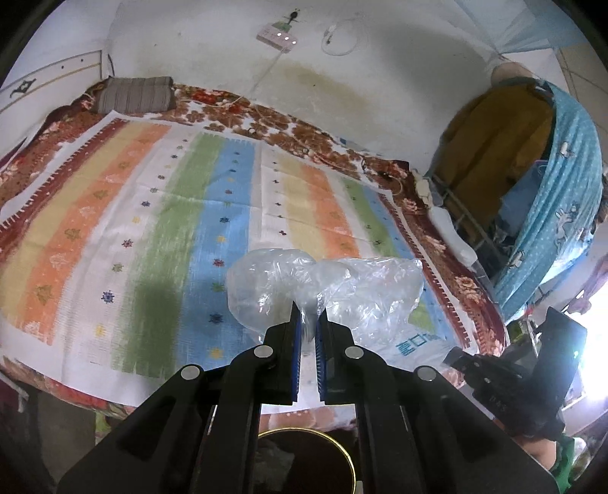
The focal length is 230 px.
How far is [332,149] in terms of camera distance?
1.09m

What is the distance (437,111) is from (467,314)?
117.2 cm

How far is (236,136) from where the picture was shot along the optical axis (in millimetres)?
808

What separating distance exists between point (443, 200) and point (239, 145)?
1.20 metres

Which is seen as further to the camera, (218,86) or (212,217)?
(218,86)

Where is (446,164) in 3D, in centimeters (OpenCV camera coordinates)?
(87.9, -54.8, 121.8)

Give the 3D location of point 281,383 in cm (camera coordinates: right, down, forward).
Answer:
(-0.8, 4.2, 6.5)

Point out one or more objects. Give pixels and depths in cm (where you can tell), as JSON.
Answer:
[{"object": "blue curtain", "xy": [550, 189]}, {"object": "striped bedspread", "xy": [151, 212], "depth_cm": 41.3}, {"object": "grey pillow", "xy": [133, 95]}, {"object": "power strip", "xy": [277, 36]}]

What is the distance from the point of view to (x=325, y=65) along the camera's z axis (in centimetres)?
88.5

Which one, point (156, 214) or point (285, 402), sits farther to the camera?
point (156, 214)

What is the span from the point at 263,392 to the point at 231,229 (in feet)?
1.53

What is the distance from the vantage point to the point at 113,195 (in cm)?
38.3

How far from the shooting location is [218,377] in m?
0.07

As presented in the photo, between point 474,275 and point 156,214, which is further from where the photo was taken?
point 474,275

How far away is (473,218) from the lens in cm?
103.7

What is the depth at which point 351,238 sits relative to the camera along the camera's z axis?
69.3cm

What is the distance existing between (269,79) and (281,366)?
1.24m

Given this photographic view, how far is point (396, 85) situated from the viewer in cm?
97.2
